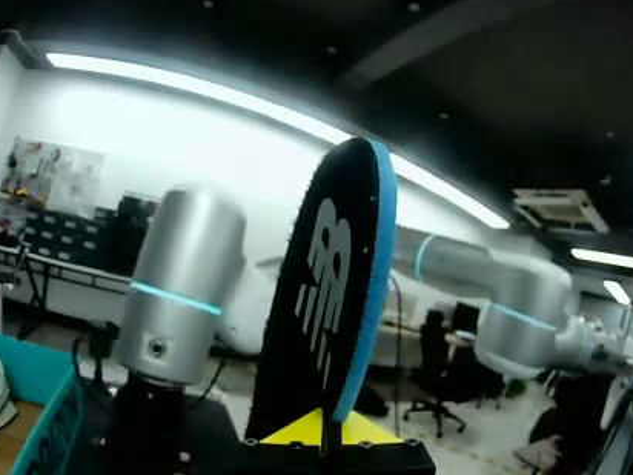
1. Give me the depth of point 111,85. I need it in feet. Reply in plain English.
Point 111,85 appears at a camera distance of 8.3 ft.
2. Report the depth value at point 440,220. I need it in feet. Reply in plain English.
The distance between the lens and point 440,220 is 13.4 ft.
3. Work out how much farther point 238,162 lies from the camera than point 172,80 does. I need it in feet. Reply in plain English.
Point 238,162 is farther from the camera than point 172,80 by 2.0 ft.
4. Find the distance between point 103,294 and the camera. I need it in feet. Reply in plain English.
The camera sees point 103,294 at a depth of 8.4 ft.
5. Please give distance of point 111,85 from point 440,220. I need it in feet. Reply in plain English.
Between point 111,85 and point 440,220, the distance is 13.8 ft.
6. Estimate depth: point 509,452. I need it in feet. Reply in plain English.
The camera's distance to point 509,452 comes out to 6.9 ft.
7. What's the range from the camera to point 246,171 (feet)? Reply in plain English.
Relative to the camera, point 246,171 sits at a depth of 10.1 ft.
